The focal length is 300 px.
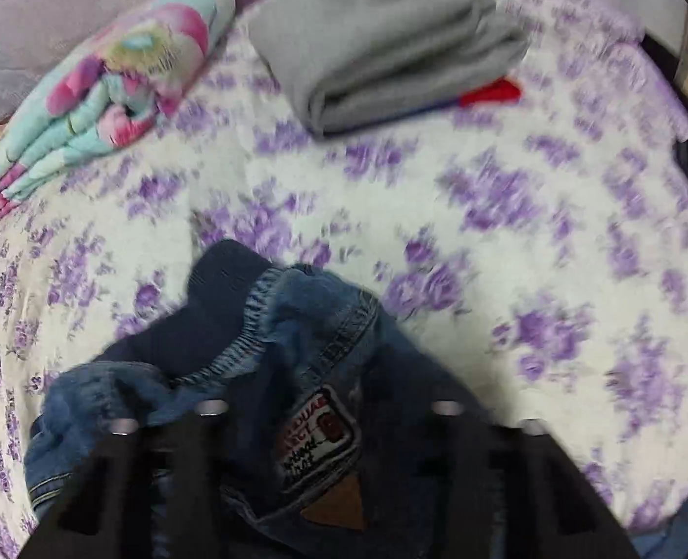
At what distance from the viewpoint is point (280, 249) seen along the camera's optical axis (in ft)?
0.522

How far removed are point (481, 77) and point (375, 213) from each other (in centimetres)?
18.1

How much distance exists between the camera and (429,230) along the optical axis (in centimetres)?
16.1

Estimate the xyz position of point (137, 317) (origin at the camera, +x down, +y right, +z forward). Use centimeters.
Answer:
(2.1, -11.2, 13.5)

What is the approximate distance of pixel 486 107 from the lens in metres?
0.210

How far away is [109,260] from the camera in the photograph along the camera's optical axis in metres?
0.151

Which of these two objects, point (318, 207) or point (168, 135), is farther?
point (168, 135)

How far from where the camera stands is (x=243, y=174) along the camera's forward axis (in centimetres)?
18.4

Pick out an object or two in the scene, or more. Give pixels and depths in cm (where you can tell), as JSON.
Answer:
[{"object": "bed", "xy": [503, 249], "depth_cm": 15.2}, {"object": "folded grey garment", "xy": [380, 53], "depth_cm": 16.6}, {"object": "folded flowered quilt", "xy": [111, 88]}]

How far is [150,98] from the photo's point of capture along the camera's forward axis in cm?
21.2

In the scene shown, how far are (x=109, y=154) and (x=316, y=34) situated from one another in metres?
0.218

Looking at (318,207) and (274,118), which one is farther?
(274,118)

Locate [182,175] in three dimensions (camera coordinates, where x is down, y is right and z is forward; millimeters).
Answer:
(-71, -110, 177)

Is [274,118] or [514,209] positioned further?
[274,118]

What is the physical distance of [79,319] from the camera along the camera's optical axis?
13.5 centimetres

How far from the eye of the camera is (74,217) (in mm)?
173

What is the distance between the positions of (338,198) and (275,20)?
196 mm

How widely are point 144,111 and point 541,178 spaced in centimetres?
34.8
